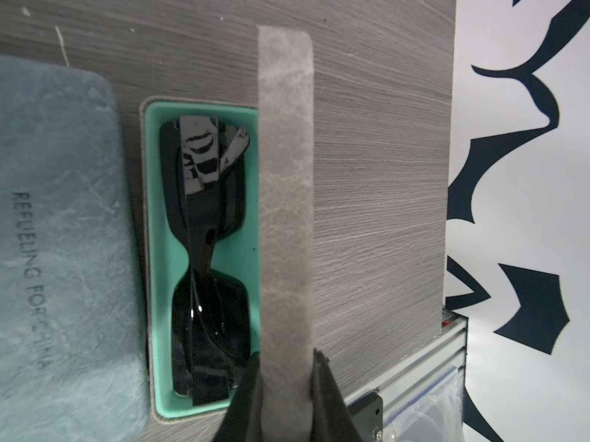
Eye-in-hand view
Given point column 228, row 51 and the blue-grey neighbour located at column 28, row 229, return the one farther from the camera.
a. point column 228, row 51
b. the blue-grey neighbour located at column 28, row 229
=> a
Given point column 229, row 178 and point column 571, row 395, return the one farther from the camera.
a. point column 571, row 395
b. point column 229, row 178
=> a
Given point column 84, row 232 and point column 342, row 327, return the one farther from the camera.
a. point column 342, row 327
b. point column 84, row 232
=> a
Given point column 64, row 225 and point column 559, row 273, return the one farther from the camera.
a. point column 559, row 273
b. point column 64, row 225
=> a
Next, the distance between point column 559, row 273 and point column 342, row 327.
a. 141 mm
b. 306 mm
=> b
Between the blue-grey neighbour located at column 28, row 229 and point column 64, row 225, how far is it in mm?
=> 10 mm
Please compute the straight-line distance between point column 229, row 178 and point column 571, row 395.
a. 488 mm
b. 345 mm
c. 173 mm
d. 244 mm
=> a
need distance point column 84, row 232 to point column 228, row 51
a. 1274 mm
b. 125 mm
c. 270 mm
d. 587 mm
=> b
